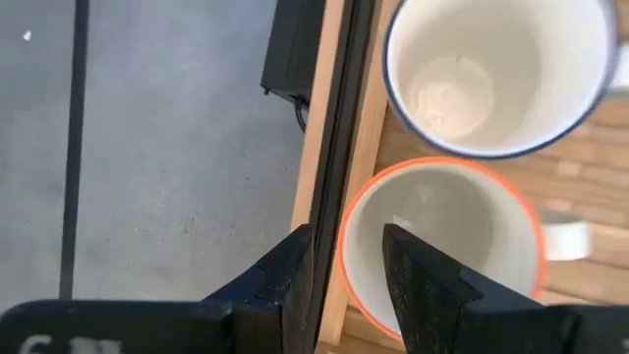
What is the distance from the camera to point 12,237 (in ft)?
4.496

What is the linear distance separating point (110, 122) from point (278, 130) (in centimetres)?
67.9

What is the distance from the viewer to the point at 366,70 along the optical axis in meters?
0.231

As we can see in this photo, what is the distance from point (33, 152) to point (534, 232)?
1740 millimetres

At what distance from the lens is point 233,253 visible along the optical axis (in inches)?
44.43

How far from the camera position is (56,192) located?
1293mm

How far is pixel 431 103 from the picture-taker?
22.4 centimetres

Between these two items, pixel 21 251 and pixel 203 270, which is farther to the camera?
pixel 21 251

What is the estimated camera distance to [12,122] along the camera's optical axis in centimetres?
133.1

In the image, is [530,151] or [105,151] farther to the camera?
[105,151]

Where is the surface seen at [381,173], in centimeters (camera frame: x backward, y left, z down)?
(-13.5, -2.7, -0.3)

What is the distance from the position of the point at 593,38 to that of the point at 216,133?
1.102 metres

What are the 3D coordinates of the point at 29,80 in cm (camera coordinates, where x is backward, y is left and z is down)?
(-129.4, 118.1, -41.1)

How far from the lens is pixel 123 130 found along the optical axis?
1.198 meters

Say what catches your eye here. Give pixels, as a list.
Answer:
- orange-rimmed pale mug [442, 246]

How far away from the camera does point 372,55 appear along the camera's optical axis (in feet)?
0.735

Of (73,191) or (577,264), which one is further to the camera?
(73,191)

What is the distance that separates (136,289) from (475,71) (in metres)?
1.397
